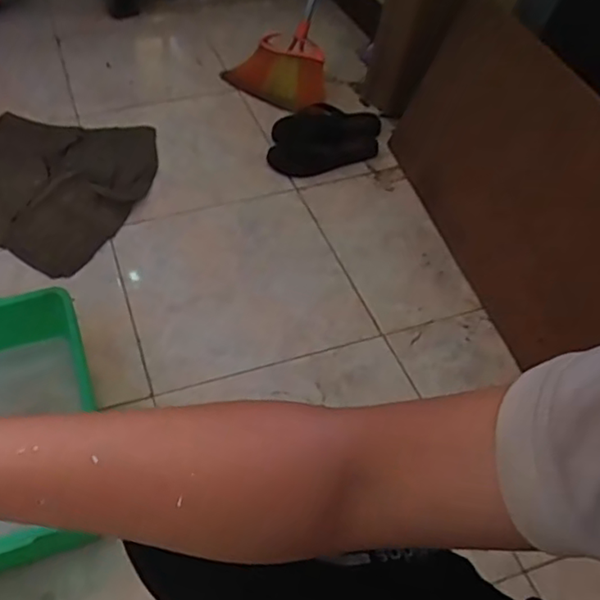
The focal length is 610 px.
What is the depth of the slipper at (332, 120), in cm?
141.5
